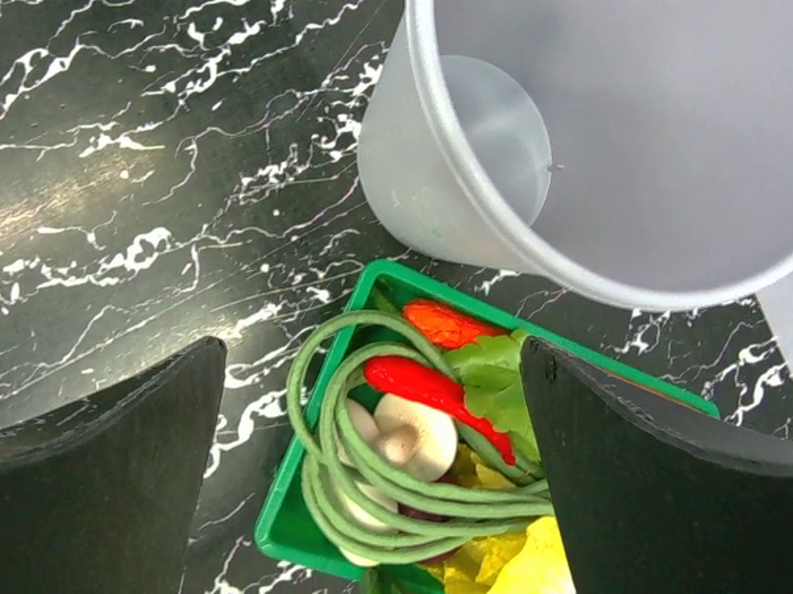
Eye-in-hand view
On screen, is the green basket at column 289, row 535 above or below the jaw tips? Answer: Below.
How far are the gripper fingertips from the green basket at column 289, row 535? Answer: 12.9 inches.
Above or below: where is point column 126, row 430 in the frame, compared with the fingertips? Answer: Below.
